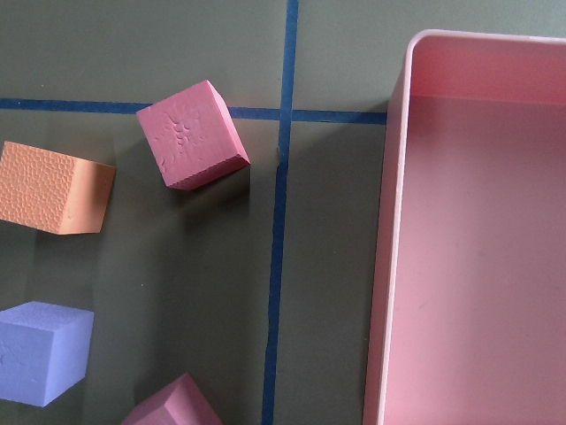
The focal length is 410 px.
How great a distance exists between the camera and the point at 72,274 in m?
0.37

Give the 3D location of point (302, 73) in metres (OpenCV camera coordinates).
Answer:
(0.016, -0.120, 0.358)

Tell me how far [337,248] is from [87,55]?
0.28m

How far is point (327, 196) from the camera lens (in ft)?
1.17

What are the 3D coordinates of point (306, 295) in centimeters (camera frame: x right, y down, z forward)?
(1.9, 7.3, 35.7)

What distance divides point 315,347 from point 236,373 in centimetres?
7.3

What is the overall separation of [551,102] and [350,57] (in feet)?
0.56

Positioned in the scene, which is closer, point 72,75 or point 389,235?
point 389,235

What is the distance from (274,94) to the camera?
35.9 centimetres

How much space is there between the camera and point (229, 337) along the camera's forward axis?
36.1 cm

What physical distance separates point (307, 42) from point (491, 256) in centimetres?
24.2

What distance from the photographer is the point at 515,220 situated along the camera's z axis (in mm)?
343

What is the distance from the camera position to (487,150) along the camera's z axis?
345 mm

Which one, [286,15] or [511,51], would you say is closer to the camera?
[511,51]

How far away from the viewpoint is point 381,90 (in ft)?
1.16

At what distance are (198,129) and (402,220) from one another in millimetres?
184

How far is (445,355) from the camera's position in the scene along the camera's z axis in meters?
0.35

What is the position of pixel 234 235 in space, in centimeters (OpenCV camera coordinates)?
(-4.4, 2.2, 36.1)

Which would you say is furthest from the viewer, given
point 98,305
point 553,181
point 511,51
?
point 98,305

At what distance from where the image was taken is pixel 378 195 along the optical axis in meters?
0.35

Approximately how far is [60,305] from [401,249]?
0.31m

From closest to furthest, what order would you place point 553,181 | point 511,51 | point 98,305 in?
1. point 511,51
2. point 553,181
3. point 98,305

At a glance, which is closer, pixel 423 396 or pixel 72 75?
pixel 423 396
